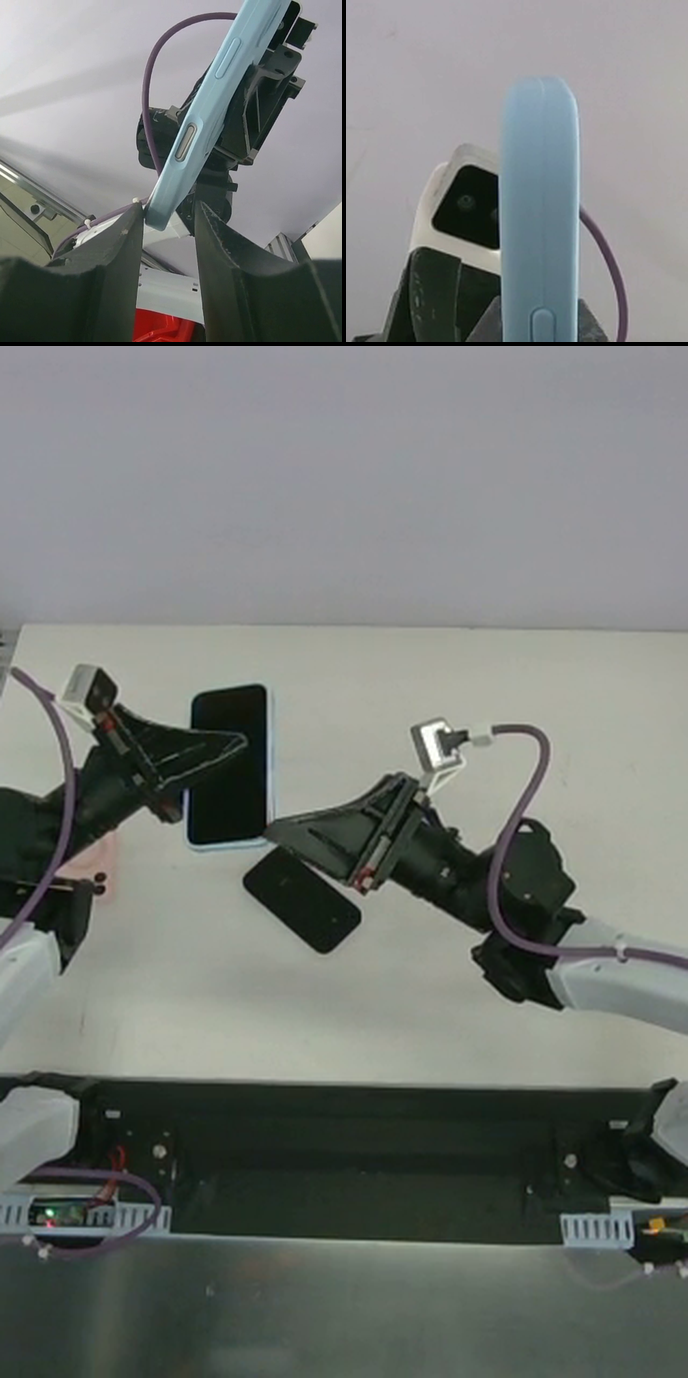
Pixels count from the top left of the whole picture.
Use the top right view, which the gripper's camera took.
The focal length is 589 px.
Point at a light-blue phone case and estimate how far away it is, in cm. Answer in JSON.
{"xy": [539, 201], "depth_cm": 9.3}
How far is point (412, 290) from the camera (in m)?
0.250
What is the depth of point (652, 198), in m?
0.901
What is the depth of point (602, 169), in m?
0.875
